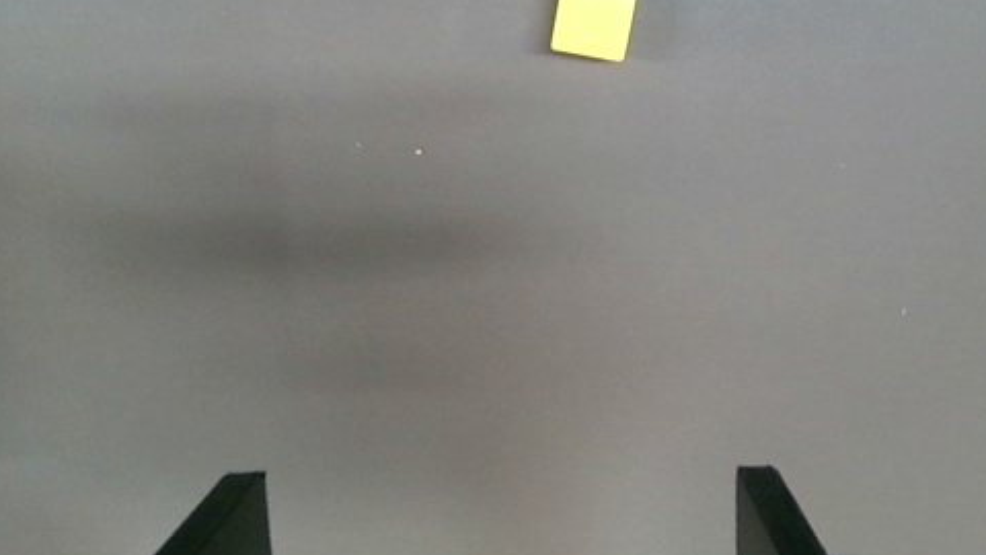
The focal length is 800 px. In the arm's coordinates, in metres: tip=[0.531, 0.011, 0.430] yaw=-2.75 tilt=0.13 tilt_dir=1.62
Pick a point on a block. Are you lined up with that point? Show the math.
Block: pixel (594, 15)
Spot straight below the gripper: (560, 139)
Offset right in the image: about 0.025 m
Offset up in the image: about 0.088 m
Image right, in the arm's axes = (cos(yaw), sin(yaw)) = (cos(-2.75), sin(-2.75)) = (-0.924, -0.382)
Image up, in the arm's axes = (-sin(yaw), cos(yaw)) = (0.382, -0.924)
Move = offset right * image right + offset up * image up = 0.025 * (-0.924, -0.382) + 0.088 * (0.382, -0.924) = (0.011, -0.091) m
Goal = tip + move = (0.531, 0.011) + (0.011, -0.091) = (0.542, -0.080) m
Distance to move = sqrt(0.011^2 + (-0.091)^2) = 0.092 m
Lined up (within 0.02 m)? 0.092 >= 0.02, so no
